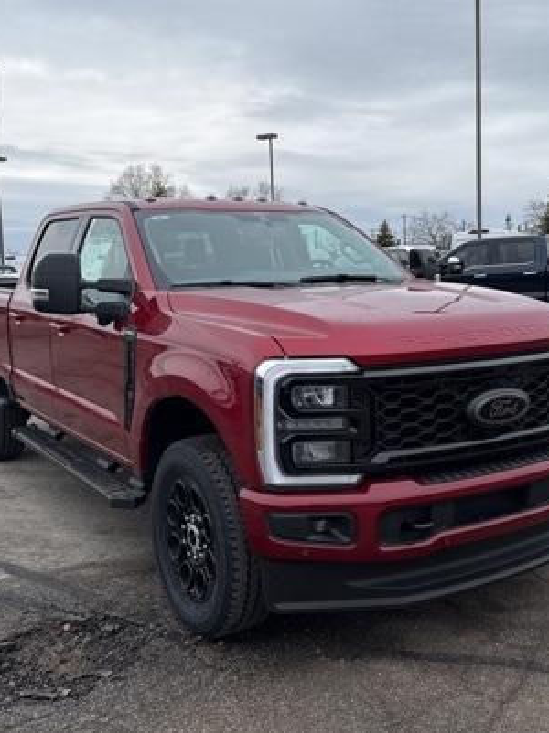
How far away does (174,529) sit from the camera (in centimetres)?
397

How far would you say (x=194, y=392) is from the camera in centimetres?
363

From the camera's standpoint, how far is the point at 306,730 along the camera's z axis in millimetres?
3106

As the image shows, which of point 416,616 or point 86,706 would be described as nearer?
point 86,706

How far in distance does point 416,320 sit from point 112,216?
7.31 feet

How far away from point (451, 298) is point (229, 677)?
73.1 inches

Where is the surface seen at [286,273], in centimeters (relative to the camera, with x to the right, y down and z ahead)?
(6, -49, 466)

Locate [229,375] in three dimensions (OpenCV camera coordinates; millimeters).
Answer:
(-170, 34, 3401)

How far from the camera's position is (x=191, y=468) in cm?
366

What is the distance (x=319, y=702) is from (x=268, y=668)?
0.33 meters

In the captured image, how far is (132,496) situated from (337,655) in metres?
1.30

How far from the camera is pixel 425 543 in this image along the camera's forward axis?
3.24 meters

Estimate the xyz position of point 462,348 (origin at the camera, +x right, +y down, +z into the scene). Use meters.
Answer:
(0.71, -0.07, 3.34)

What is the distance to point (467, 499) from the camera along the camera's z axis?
3.36 m

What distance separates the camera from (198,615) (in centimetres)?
374

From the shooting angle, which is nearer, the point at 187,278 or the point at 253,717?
the point at 253,717

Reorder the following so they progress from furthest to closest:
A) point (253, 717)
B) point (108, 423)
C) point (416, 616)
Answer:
1. point (108, 423)
2. point (416, 616)
3. point (253, 717)

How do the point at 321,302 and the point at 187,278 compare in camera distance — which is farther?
the point at 187,278

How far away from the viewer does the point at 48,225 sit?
20.2 feet

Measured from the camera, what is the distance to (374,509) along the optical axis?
3166 mm

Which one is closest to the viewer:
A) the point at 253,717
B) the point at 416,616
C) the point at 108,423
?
the point at 253,717

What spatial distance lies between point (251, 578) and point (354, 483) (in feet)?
1.91

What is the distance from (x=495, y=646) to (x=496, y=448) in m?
0.83
